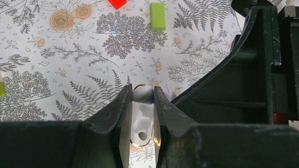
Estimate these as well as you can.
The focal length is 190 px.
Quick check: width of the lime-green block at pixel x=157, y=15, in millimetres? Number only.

27

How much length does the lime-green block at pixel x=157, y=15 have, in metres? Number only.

0.05

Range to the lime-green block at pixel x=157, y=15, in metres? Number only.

0.35

